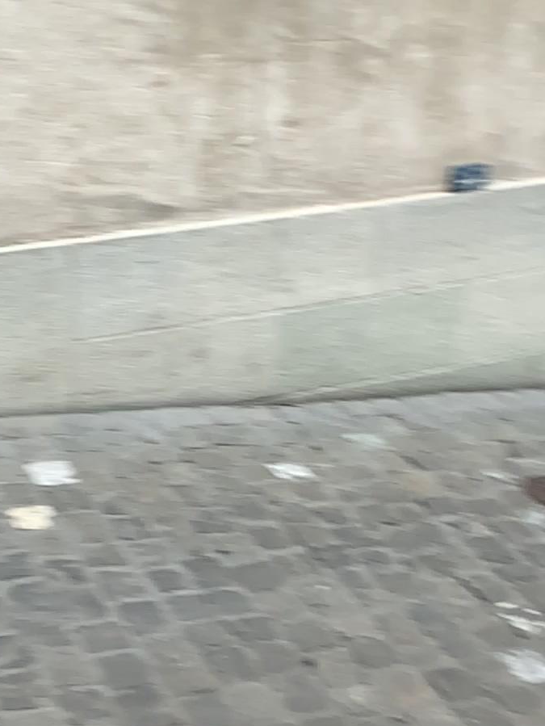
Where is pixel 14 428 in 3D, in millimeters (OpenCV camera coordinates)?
(-652, 164, 3203)

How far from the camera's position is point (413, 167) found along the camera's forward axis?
3.41m

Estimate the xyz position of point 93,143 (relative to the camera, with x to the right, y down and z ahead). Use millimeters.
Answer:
(-434, -532, 3069)

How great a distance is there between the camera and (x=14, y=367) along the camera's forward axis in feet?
10.6

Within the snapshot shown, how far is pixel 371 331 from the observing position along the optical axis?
3632mm

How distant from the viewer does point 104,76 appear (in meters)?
3.01

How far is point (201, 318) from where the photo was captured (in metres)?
3.41

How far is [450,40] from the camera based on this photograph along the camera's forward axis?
11.0 feet

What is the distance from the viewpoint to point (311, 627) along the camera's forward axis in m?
2.66

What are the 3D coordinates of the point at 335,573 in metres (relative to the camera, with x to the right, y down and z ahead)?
(0.14, 0.47, 2.87)

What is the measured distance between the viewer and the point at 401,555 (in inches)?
118

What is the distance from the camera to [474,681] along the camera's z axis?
102 inches
